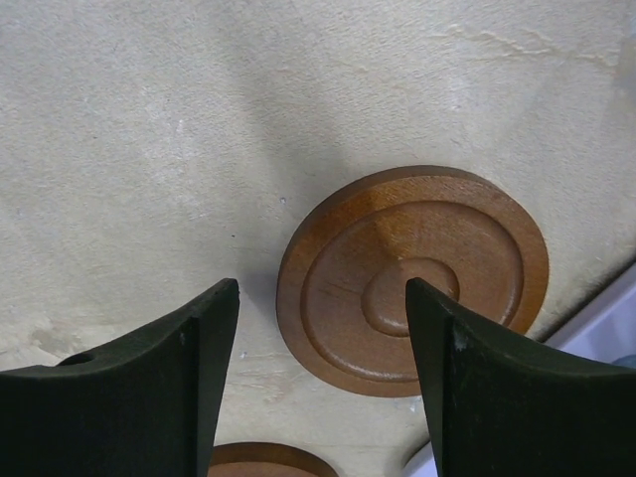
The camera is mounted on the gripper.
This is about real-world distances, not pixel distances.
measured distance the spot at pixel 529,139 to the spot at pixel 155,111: 12.8 cm
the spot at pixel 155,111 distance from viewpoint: 12.5 cm
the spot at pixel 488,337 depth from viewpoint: 8.8 cm
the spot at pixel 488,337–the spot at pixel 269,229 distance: 8.8 cm
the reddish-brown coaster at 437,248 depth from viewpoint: 14.8 cm
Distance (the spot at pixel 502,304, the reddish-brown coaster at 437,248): 4.2 cm
